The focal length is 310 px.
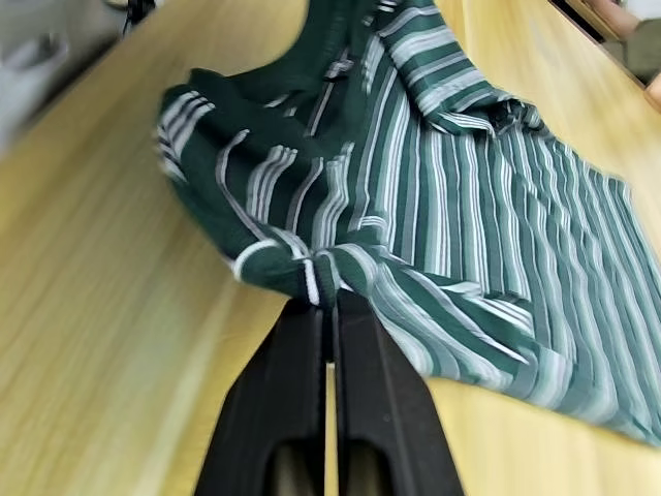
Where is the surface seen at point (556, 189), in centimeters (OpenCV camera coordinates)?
(20.7, -7.4, 29.0)

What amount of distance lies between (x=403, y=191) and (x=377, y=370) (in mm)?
164

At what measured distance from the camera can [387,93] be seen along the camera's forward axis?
24.6 cm

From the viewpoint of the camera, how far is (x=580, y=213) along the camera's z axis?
29.4 cm

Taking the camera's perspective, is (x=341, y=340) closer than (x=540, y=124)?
Yes

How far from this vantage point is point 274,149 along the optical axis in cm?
15.4

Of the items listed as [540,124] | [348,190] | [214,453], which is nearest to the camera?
[214,453]

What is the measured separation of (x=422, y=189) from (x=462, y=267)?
6.2cm

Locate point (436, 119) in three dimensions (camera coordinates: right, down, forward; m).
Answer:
(0.085, -0.122, 0.255)

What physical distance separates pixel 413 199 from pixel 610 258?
216 mm

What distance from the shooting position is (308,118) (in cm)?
19.2

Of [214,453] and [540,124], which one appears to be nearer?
[214,453]

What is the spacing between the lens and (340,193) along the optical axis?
0.172 m

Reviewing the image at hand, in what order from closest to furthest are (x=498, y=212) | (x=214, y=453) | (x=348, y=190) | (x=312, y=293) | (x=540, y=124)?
(x=214, y=453), (x=312, y=293), (x=348, y=190), (x=498, y=212), (x=540, y=124)

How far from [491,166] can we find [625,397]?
193 millimetres

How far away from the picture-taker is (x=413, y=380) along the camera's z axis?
2.51 inches

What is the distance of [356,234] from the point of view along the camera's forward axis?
16.3 centimetres

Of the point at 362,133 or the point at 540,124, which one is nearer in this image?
the point at 362,133

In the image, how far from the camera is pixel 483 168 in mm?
264

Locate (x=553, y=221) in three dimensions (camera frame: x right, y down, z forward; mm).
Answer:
(188, -41, 267)

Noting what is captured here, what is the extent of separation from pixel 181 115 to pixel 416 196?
0.144 metres

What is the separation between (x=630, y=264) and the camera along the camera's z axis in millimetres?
298

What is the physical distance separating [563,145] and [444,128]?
0.593ft
